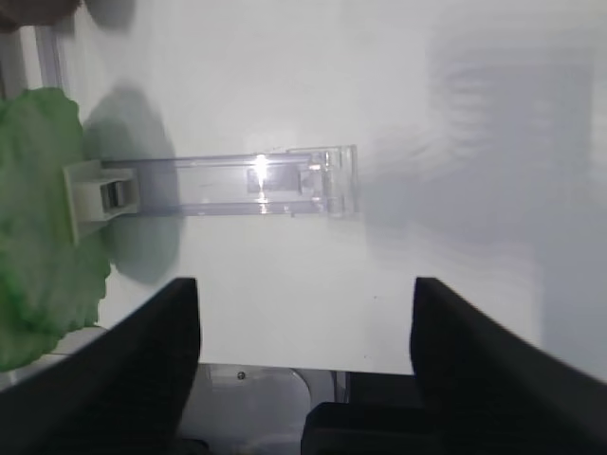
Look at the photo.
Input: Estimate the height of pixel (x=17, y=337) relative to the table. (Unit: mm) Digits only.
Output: 95
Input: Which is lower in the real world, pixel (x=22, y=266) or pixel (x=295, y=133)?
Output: pixel (x=295, y=133)
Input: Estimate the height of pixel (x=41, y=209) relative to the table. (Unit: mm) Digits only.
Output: 73
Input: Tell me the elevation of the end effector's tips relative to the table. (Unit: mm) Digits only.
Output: 140
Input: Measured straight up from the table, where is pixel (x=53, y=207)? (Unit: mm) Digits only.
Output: 64
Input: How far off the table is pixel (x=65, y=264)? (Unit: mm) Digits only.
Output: 63
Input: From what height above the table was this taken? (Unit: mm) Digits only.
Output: 253
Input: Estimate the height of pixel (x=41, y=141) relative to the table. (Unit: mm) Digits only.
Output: 61
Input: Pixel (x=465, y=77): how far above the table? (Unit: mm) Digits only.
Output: 0
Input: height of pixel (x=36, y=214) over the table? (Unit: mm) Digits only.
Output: 77
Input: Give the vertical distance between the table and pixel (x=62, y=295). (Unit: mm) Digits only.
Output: 71
